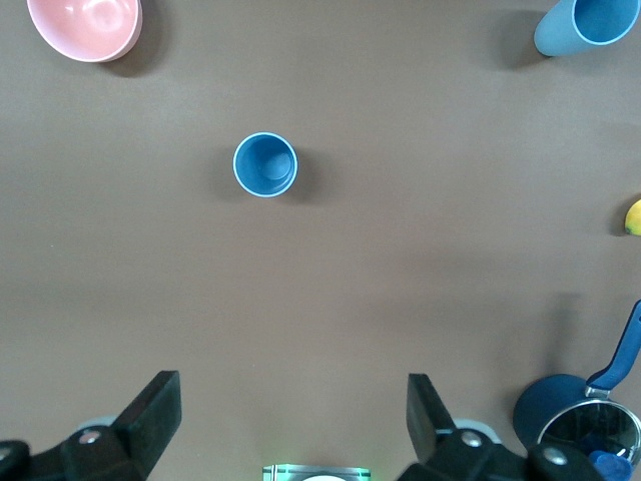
The spot at 41,256 lies at roughly 23.9 inches from the camera.
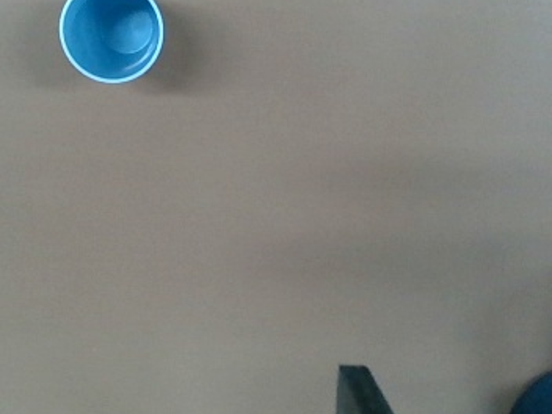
The spot at 294,185 lies at roughly 23.8 inches from the camera.
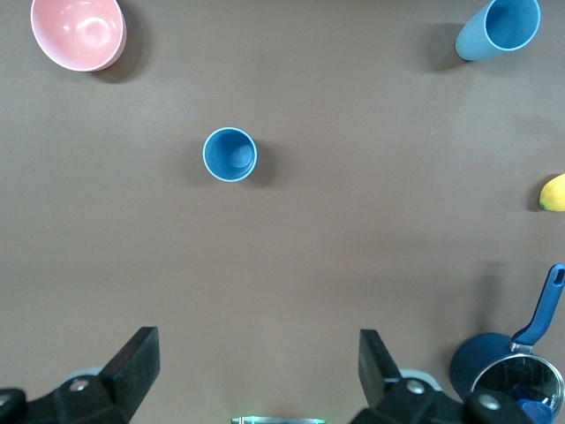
The spot at 320,339 lies at roughly 26.4 inches from the camera.
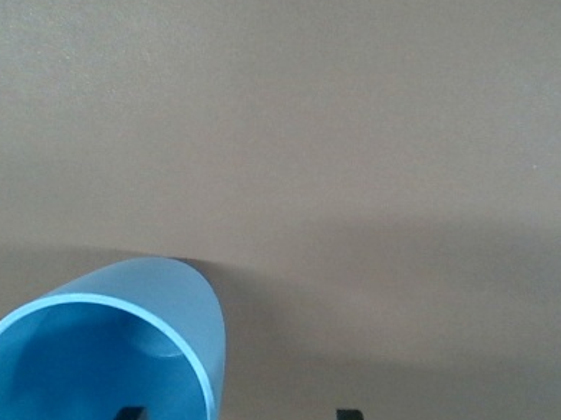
The spot at 258,286 lies at roughly 10.6 inches from the camera.
